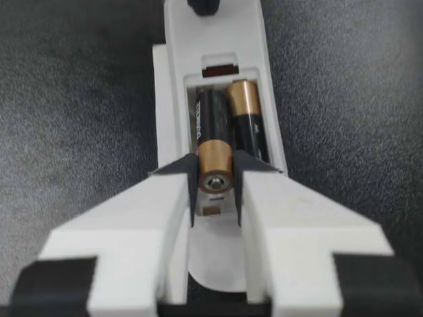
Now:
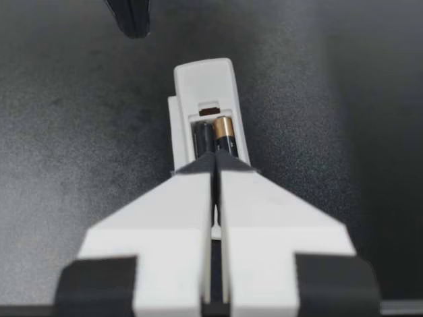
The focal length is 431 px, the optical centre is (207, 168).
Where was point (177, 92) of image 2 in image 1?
[168, 38]
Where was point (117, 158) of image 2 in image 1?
[64, 141]
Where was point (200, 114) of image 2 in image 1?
[205, 74]
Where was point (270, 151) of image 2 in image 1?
[315, 142]
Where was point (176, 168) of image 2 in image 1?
[160, 164]
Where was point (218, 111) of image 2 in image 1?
[236, 71]
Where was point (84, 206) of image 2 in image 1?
[6, 218]
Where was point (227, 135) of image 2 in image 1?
[250, 113]
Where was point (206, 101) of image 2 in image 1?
[216, 53]
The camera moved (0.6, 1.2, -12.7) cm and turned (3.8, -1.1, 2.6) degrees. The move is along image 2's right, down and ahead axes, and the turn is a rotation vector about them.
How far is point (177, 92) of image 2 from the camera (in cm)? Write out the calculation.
Same point in image 1: (168, 38)
Lens distortion: small
Without the rotation = (168, 38) rotated by (-3.8, 1.1, -2.6) degrees = (172, 70)
Disparity in y = 70 − 92 = -22 px
Pixels from centre = 70 − 168 = -98 px
Depth = (focal length × move down − pixels from centre × move ahead) / disparity = (431 × 1.2 − (-98) × (-12.7)) / (-22) = (517.2 − 1244.6) / (-22) = -727.4 / (-22) = 33.1 cm
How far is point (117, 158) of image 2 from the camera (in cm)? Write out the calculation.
Same point in image 1: (64, 141)
Lens distortion: small
Without the rotation = (64, 141) rotated by (-3.8, 1.1, -2.6) degrees = (73, 176)
Disparity in x = 73 − 117 = -44 px
Pixels from centre = 73 − 207 = -134 px
Depth = (focal length × move right − pixels from centre × move ahead) / disparity = (431 × 0.6 − (-134) × (-12.7)) / (-44) = (258.6 − 1701.8) / (-44) = -1443.2 / (-44) = 32.8 cm
